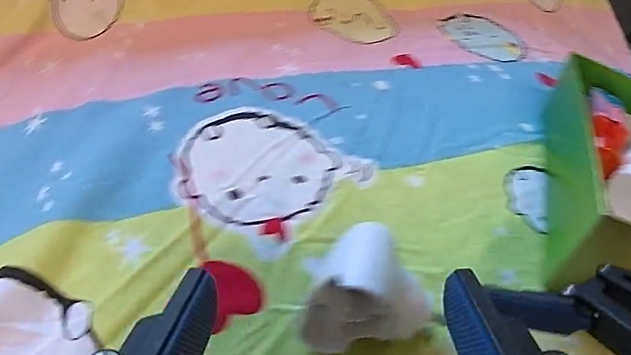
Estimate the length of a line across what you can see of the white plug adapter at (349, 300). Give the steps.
Real size ≈ 5.6 cm
Endpoints: (300, 330), (405, 268)
Size in pixels = √((405 − 300)² + (330 − 268)²) = 122 px
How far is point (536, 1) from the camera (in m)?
0.527
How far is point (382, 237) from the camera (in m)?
0.197
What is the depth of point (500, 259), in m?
0.250
